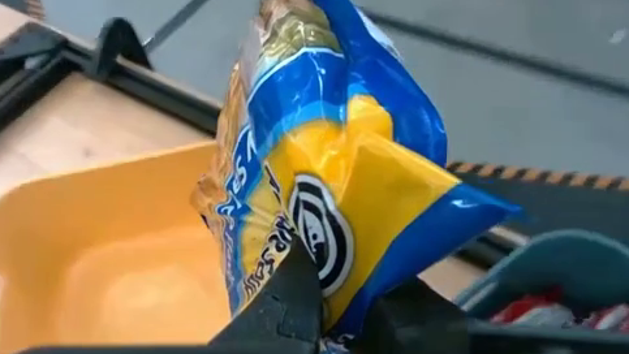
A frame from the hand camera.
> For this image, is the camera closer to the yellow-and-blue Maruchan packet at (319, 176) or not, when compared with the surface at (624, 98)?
Yes
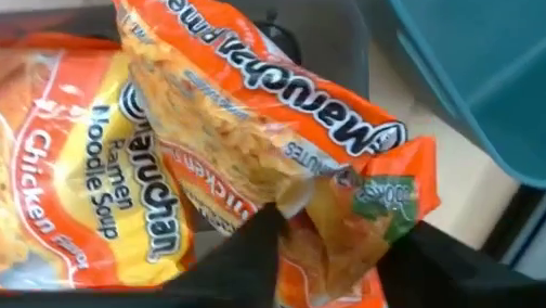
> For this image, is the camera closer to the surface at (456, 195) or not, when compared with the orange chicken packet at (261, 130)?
No
